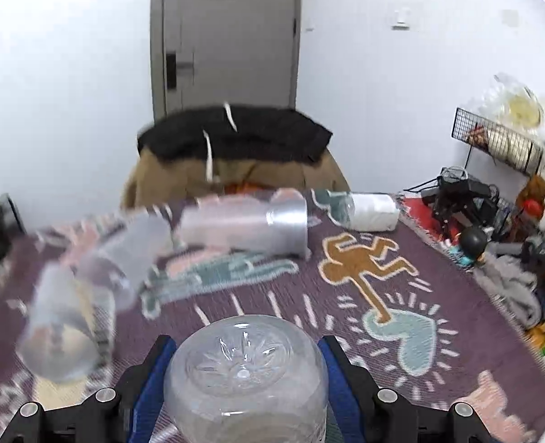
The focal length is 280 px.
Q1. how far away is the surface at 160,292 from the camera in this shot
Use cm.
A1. Somewhere near 33.2 centimetres.

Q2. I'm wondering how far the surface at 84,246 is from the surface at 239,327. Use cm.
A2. I get 40.0 centimetres.

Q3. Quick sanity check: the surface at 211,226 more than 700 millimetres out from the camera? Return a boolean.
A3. false

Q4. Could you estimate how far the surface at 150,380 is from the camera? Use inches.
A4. Roughly 2.8 inches from the viewpoint.

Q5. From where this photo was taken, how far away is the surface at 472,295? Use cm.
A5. The surface at 472,295 sits about 36.7 centimetres away.

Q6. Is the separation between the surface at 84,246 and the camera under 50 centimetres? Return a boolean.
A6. true

